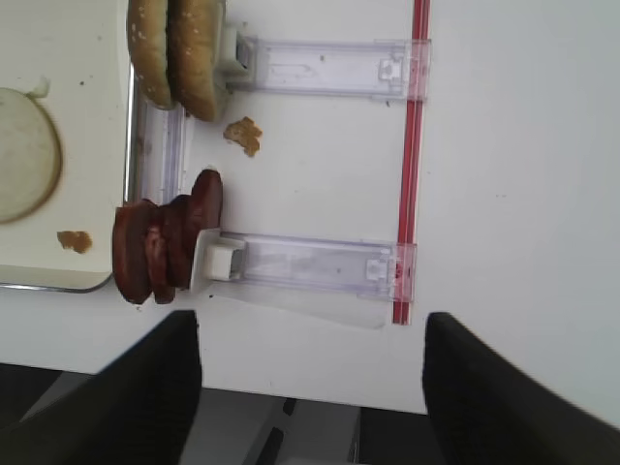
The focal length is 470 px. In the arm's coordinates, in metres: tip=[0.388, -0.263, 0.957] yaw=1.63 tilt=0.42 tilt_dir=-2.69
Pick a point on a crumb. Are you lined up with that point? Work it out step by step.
Crumb: at (244, 133)
Where the gripper would land: (359, 270)
Error right in the picture ≈ -0.079 m
Error up in the picture ≈ 0.093 m
Picture right, in the arm's axes = (cos(yaw), sin(yaw)) = (cos(1.63), sin(1.63)) = (-0.059, 0.998)
Picture up, in the arm's axes = (-sin(yaw), cos(yaw)) = (-0.998, -0.059)
Move = error right · picture right + error up · picture up = -0.079 · (-0.059, 0.998) + 0.093 · (-0.998, -0.059) = (-0.088, -0.084) m
New position = tip + move = (0.388, -0.263) + (-0.088, -0.084) = (0.300, -0.347) m
Length of the move = √((-0.088)² + (-0.084)²) = 0.122 m
Lined up (within 0.02 m)? 0.122 ≥ 0.02, so no
